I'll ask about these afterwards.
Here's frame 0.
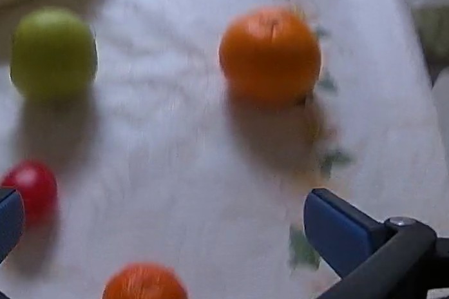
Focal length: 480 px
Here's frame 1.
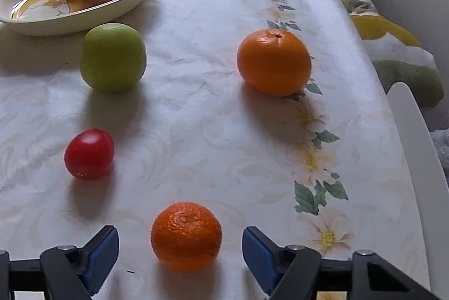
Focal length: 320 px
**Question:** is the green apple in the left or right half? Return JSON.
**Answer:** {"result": "left"}

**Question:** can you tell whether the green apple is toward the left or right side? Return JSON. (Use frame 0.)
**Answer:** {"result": "left"}

